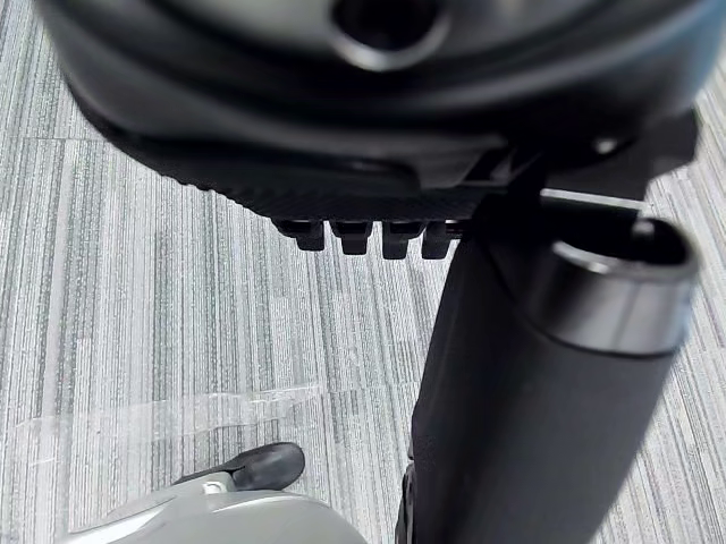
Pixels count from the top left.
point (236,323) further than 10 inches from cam yes
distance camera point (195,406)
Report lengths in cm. 53.5 centimeters
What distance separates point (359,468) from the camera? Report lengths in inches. 22.4 inches
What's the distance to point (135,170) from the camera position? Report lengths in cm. 59.9 centimeters
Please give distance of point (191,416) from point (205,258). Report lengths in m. 0.260 meters
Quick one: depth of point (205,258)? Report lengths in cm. 59.1 centimeters
